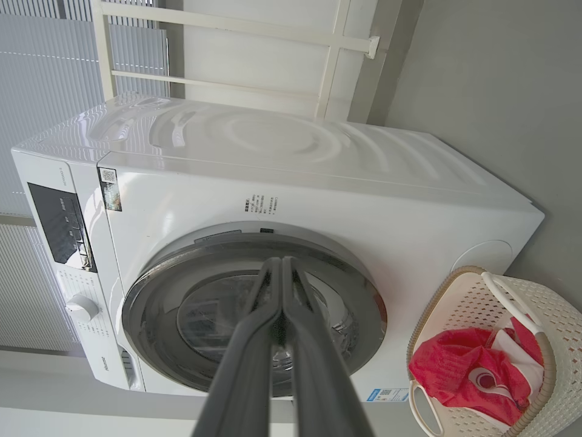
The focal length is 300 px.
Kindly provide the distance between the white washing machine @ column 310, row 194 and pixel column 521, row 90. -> 535 millimeters.
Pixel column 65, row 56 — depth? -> 1051 millimeters.
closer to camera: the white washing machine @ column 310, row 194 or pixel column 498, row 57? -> The white washing machine @ column 310, row 194.
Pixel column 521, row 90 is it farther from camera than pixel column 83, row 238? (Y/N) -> Y.
